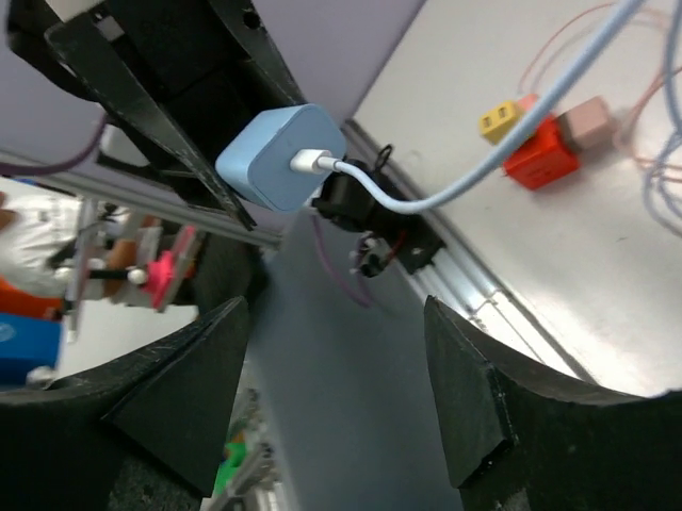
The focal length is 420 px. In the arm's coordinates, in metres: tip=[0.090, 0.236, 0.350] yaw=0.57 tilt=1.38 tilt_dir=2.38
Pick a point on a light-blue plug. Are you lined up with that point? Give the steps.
Light-blue plug: pixel (254, 162)
Going straight down, the gripper lands at: (663, 375)
Gap right in the picture ≈ -0.003 m
Gap up in the picture ≈ 0.047 m
Picture right, in the arm's axes = (cos(yaw), sin(yaw)) = (cos(0.57), sin(0.57)) = (0.842, 0.540)
Picture up, in the arm's axes = (-sin(yaw), cos(yaw)) = (-0.540, 0.842)
Move = gap right × picture right + gap up × picture up = -0.003 × (0.842, 0.540) + 0.047 × (-0.540, 0.842) = (-0.028, 0.038) m
New position = tip + move = (0.090, 0.236) + (-0.028, 0.038) = (0.062, 0.274) m
Distance to move = √((-0.028)² + 0.038²) = 0.047 m
Lined up (within 0.02 m)? 0.047 ≥ 0.02, so no
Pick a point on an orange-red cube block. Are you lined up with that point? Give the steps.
Orange-red cube block: pixel (544, 160)
Going straight down, the gripper lands at: (663, 375)
Gap right in the picture ≈ -0.040 m
Gap up in the picture ≈ 0.213 m
Picture right, in the arm's axes = (cos(yaw), sin(yaw)) = (cos(0.57), sin(0.57)) = (0.842, 0.540)
Picture up, in the arm's axes = (-sin(yaw), cos(yaw)) = (-0.540, 0.842)
Move = gap right × picture right + gap up × picture up = -0.040 × (0.842, 0.540) + 0.213 × (-0.540, 0.842) = (-0.149, 0.158) m
New position = tip + move = (0.090, 0.236) + (-0.149, 0.158) = (-0.059, 0.394) m
Distance to move = √((-0.149)² + 0.158²) = 0.217 m
Lined up (within 0.02 m)? 0.217 ≥ 0.02, so no
